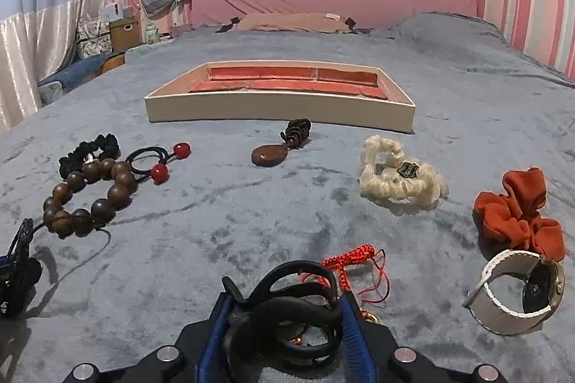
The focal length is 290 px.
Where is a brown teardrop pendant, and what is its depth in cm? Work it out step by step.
Position in the image: (265, 154)
Edges: (251, 157), (287, 154)
Apparent size = √((287 − 251)² + (157 − 154)²) = 36 px
Actual size ≈ 3.2 cm
Distance = focal length × actual size ÷ apparent size = 290 × 3.2 ÷ 36 = 25.8 cm
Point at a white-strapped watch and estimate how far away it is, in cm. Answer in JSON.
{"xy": [516, 262], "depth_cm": 15.7}
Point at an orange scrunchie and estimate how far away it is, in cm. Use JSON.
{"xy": [514, 222], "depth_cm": 15.4}
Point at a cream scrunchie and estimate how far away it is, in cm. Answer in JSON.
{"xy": [428, 186], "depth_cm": 19.9}
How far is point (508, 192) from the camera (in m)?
0.179
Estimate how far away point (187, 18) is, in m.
1.669
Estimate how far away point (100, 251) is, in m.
0.173
